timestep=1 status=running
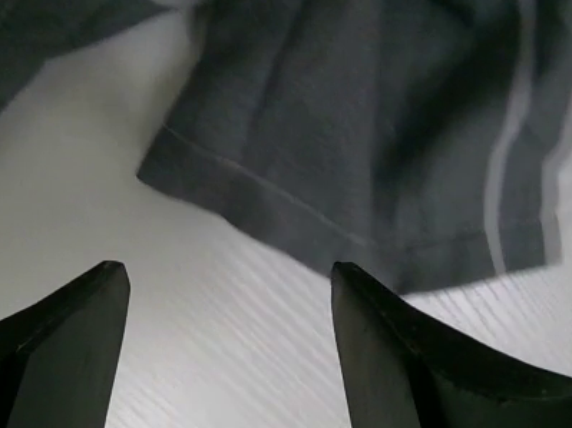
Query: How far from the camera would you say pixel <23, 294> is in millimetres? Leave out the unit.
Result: 187
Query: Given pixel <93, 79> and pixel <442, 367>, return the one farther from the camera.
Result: pixel <93, 79>
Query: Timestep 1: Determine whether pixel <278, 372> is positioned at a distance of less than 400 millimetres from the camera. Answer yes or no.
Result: yes
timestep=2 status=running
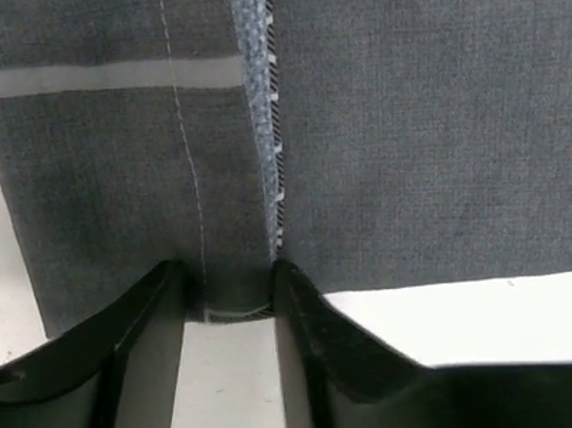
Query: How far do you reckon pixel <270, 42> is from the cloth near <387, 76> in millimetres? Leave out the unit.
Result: 28
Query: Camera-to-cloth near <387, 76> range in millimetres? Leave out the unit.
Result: 131
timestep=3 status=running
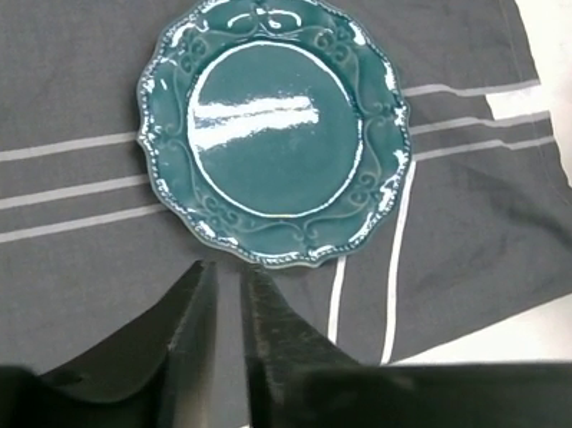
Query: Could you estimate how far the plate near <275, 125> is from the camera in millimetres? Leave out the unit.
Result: 409
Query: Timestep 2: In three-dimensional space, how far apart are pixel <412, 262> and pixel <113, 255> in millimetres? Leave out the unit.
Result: 78
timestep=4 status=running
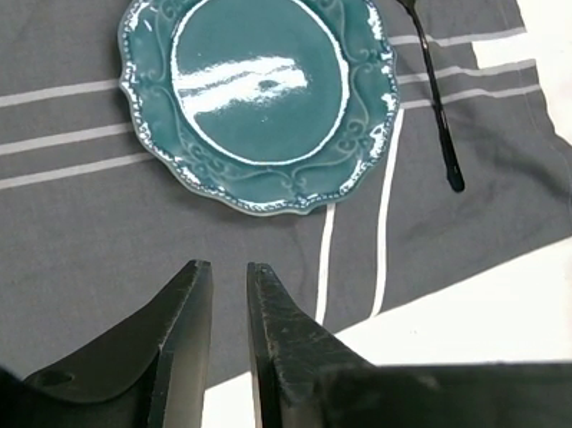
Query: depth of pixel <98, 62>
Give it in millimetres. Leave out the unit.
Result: 359
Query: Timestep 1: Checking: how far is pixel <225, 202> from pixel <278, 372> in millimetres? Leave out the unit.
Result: 74
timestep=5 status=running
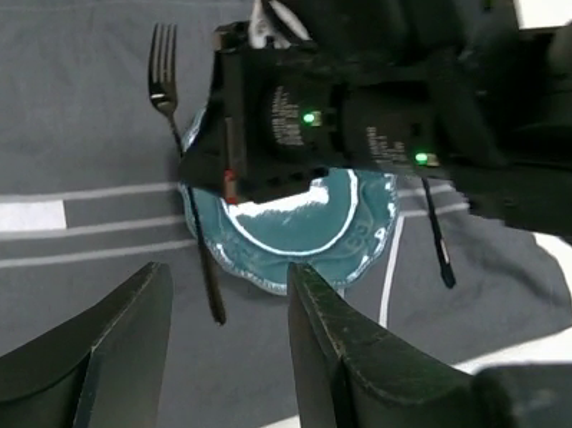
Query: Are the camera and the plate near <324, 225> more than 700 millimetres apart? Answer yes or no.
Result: no
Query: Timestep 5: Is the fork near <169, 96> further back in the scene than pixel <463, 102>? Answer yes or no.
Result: yes
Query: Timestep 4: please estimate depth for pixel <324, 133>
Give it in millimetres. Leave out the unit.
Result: 411
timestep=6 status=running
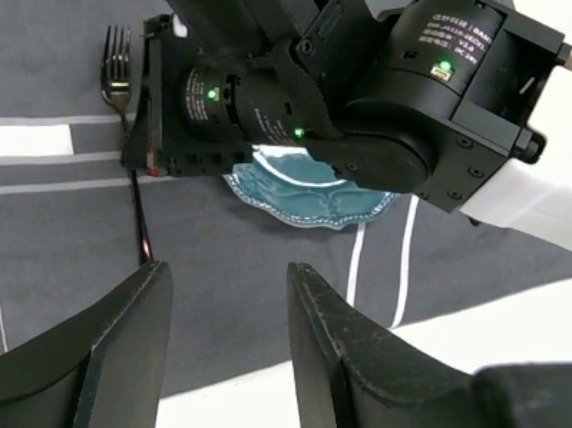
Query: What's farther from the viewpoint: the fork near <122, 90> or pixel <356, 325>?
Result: fork near <122, 90>
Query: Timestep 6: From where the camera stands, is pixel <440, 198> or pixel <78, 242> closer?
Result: pixel <440, 198>
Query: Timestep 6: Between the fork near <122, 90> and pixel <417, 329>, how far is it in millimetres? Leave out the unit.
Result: 312
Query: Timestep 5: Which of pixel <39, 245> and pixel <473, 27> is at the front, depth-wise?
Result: pixel <473, 27>
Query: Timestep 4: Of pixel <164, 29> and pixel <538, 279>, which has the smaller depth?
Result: pixel <164, 29>
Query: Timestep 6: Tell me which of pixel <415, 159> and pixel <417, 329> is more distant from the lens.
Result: pixel <417, 329>
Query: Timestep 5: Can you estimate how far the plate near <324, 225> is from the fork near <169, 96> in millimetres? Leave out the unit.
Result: 194
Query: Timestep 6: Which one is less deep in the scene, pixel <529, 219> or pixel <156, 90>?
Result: pixel <529, 219>
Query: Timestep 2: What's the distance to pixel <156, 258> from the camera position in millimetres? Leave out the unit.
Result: 146
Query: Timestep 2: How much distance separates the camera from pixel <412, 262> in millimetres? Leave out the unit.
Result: 147
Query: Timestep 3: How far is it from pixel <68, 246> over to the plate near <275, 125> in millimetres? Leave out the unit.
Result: 168
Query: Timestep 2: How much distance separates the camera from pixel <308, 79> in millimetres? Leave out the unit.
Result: 133
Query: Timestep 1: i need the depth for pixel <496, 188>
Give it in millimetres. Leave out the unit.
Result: 194
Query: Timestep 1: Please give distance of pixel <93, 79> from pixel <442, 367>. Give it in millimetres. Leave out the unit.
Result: 144
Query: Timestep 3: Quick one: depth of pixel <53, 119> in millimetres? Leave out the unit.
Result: 357
